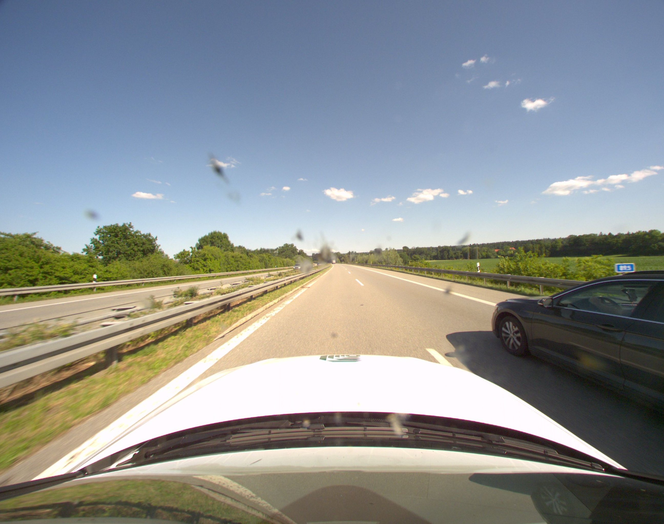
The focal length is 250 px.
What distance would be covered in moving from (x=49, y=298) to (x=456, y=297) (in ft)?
67.8

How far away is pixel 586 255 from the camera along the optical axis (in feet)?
43.5

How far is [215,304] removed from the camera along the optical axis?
6.23m

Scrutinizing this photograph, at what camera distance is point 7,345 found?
277cm

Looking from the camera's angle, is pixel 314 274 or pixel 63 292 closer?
pixel 63 292

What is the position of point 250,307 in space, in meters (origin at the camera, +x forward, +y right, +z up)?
(8.04, -2.80, -1.51)

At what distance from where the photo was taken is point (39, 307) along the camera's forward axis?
1049 centimetres

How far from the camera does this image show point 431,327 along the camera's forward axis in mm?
5677

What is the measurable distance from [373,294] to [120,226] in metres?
42.8

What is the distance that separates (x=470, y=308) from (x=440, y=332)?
10.6 feet

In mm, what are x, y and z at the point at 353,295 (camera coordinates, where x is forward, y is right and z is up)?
(11318, 746, -1586)

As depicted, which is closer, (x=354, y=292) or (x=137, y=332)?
(x=137, y=332)

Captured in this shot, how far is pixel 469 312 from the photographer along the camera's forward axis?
283 inches

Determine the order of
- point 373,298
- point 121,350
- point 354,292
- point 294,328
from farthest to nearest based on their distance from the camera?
1. point 354,292
2. point 373,298
3. point 294,328
4. point 121,350

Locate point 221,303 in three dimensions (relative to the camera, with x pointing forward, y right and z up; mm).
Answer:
(6537, -3028, -1118)

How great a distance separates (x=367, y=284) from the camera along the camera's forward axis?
54.1ft

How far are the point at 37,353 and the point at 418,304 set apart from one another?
8580 millimetres

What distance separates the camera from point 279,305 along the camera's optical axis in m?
9.13

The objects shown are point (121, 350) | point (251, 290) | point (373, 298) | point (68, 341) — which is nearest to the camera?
point (68, 341)

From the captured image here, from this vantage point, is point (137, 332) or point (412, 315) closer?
point (137, 332)

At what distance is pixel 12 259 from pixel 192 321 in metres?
18.6

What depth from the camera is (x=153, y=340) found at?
494cm

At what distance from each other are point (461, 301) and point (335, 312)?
4.81 m
